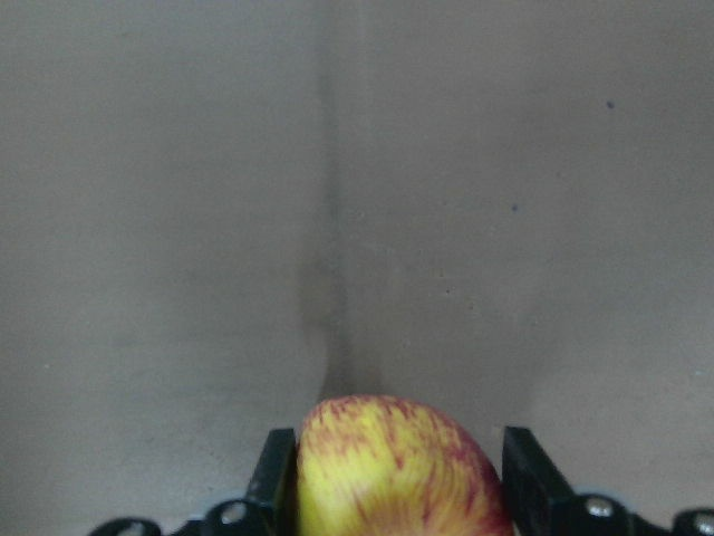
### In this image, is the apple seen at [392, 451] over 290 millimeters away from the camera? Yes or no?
no

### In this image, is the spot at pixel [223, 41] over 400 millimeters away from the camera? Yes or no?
no

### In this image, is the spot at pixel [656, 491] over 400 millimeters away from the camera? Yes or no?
no

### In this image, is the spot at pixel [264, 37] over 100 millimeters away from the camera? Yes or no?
yes

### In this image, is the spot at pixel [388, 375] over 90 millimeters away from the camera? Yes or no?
yes

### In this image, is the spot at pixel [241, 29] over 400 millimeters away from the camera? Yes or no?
no

